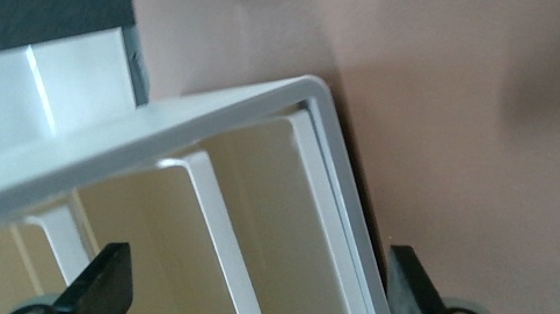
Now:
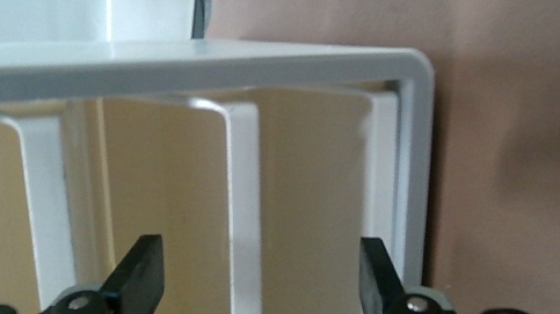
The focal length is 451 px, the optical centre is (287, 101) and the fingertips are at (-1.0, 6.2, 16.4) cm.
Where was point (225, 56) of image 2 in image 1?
[172, 123]
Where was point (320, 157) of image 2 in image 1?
[267, 174]
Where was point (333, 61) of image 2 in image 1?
[254, 102]
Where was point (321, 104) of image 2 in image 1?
[255, 135]
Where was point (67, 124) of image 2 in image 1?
[73, 208]
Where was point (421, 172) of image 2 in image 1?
[344, 162]
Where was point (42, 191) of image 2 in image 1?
[70, 264]
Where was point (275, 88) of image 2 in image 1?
[217, 134]
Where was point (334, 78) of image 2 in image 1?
[257, 114]
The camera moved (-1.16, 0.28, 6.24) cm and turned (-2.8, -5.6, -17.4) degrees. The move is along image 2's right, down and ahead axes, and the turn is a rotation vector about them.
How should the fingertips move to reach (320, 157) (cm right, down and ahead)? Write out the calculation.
Match in image 1: (267, 174)
Lens distortion: small
With the camera's turn undone = (267, 174) rotated by (2.8, 5.6, 17.4) degrees = (293, 149)
Shift in x = 293 - 320 = -27 px
Pixels from centre = 293 - 287 = 6 px
Depth = (focal length × move right - pixels from centre × move ahead) / shift = (451 × (-1.16) - 6 × 6.24) / (-27) = (-523.16 - 37.44) / (-27) = -560.6 / (-27) = 20.8 cm
Right of the camera = (x - centre x) × depth / focal length = (320 - 287) × 20.8 / 451 = 1.5 cm
Down from the camera = (y - centre y) × depth / focal length = (157 - 101) × 20.8 / 451 = 2.6 cm
From the fingertips = (right, down, depth) - fingertips = (1.5, 2.6, 20.8) - (-1.0, 6.2, 16.4) = (2.5, -3.6, 4.4) cm
Would the fingertips close on that exact spot? no
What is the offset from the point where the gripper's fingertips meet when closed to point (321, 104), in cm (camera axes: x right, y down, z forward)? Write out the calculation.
Match in image 1: (255, 135)
Lens distortion: small
With the camera's turn undone = (255, 135) rotated by (2.8, 5.6, 17.4) degrees = (293, 109)
Shift in x = 293 - 321 = -28 px
Pixels from centre = 293 - 287 = 6 px
Depth = (focal length × move right - pixels from centre × move ahead) / shift = (451 × (-1.16) - 6 × 6.24) / (-28) = (-523.16 - 37.44) / (-28) = -560.6 / (-28) = 20.0 cm
Right of the camera = (x - centre x) × depth / focal length = (321 - 287) × 20.0 / 451 = 1.5 cm
Down from the camera = (y - centre y) × depth / focal length = (104 - 101) × 20.0 / 451 = 0.1 cm
From the fingertips = (right, down, depth) - fingertips = (1.5, 0.1, 20.0) - (-1.0, 6.2, 16.4) = (2.5, -6.1, 3.6) cm
Would the fingertips close on that exact spot? no
